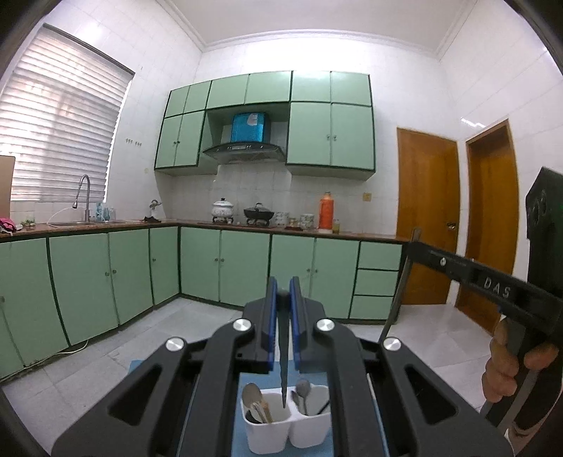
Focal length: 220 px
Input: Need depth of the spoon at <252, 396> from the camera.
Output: 0.26 metres
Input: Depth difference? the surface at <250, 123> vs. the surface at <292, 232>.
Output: 0.27 metres
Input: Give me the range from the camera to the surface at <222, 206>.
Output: 2.09 metres
